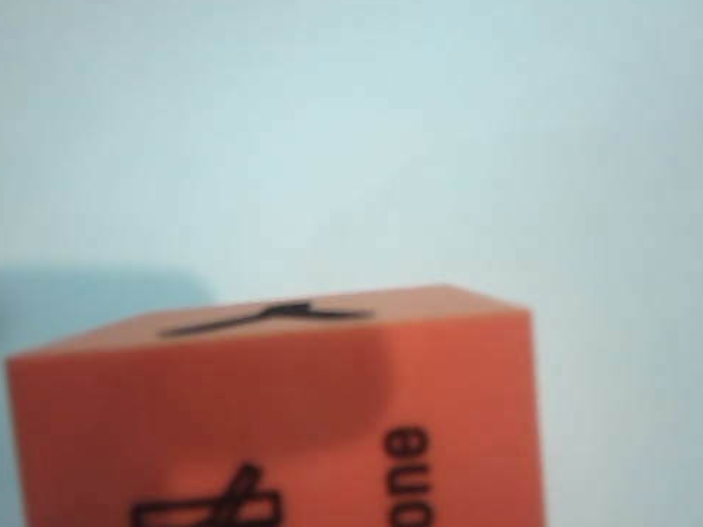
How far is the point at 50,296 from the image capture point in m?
0.148

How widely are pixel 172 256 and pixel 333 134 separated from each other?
48 millimetres

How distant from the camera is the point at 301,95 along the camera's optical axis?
162mm

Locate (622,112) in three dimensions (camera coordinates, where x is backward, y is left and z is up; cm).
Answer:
(-17.0, -7.0, 3.9)

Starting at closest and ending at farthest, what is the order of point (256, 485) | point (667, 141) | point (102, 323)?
point (256, 485) < point (102, 323) < point (667, 141)

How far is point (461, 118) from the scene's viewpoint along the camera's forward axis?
0.165 m

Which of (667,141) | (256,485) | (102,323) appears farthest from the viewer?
(667,141)

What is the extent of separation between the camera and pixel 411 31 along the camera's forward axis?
168 mm

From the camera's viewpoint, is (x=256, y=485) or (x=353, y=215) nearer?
(x=256, y=485)

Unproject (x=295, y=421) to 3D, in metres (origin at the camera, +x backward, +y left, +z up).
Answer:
(-0.066, 0.006, -0.016)

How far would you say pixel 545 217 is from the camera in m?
0.163

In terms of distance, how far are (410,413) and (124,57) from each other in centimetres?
12.7

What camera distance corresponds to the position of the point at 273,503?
2.60 inches

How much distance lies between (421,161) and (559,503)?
0.088 m

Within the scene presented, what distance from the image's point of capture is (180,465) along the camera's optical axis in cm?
6.6

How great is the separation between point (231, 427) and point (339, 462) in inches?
0.45

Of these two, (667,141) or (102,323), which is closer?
(102,323)

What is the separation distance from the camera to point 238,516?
0.066 meters

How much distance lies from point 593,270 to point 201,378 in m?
0.122

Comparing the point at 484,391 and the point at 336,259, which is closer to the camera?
the point at 484,391

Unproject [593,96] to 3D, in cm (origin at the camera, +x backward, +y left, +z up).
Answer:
(-17.0, -6.2, 4.3)

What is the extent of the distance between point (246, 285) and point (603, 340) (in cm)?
8.7

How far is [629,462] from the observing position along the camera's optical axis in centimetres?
15.3
